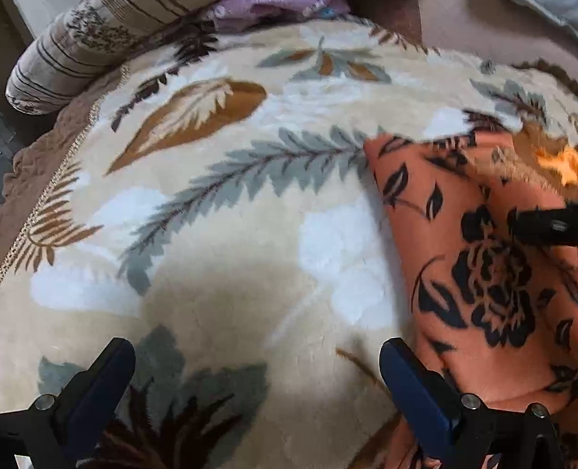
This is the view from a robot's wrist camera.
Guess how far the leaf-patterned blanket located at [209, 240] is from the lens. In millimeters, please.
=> 173 mm.
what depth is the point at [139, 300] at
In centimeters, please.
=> 15.2 cm.
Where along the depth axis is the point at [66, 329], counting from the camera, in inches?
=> 5.5 in.
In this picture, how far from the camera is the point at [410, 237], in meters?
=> 0.140 m.
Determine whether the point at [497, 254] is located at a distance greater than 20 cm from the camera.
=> No.
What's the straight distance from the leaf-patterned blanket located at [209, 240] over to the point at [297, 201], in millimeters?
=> 60 mm.
